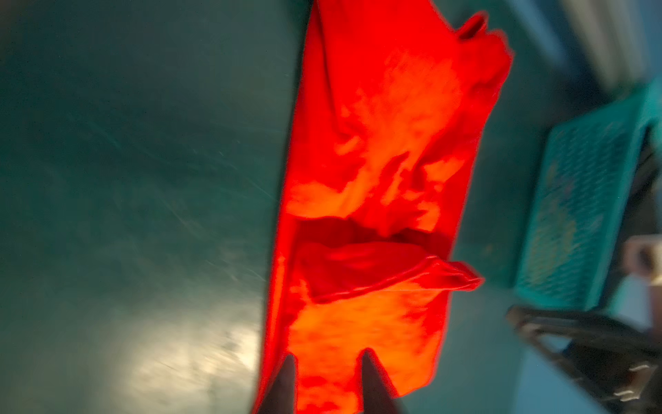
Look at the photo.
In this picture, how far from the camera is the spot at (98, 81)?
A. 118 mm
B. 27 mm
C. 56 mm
A.
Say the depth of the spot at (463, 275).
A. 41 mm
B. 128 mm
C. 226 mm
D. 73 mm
C.
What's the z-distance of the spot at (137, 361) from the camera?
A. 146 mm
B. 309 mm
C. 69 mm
A.
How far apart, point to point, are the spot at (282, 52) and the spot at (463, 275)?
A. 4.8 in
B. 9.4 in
B.
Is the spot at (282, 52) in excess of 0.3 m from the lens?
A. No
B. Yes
A.
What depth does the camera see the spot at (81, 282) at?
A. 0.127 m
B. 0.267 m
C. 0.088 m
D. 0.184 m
A.
